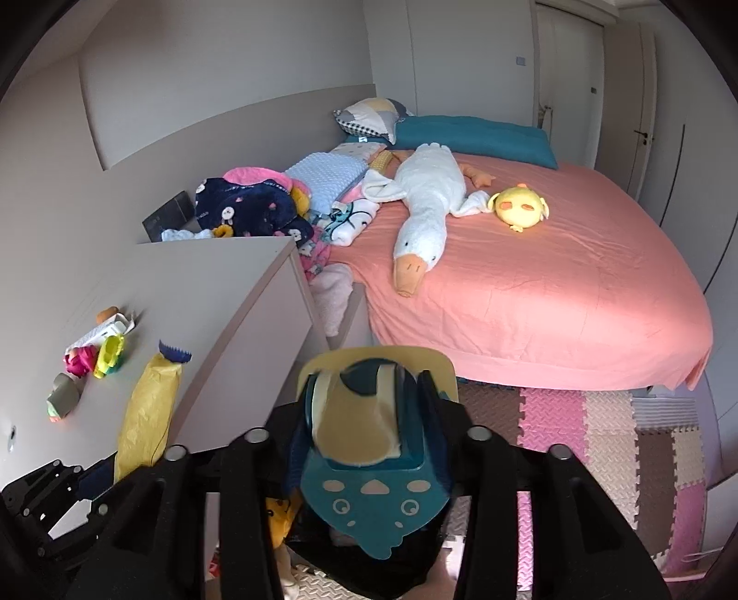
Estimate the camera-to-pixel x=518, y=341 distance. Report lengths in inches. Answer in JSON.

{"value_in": 30.0}

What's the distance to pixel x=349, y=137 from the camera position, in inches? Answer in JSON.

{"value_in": 63.0}

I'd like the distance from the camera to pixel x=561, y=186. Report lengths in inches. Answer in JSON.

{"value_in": 45.2}

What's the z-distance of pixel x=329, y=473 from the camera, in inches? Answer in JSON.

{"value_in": 4.1}

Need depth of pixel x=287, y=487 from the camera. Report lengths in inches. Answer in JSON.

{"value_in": 2.5}

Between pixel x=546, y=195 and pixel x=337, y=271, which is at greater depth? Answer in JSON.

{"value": "pixel x=546, y=195"}

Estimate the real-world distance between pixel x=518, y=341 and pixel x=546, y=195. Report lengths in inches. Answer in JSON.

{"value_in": 31.8}

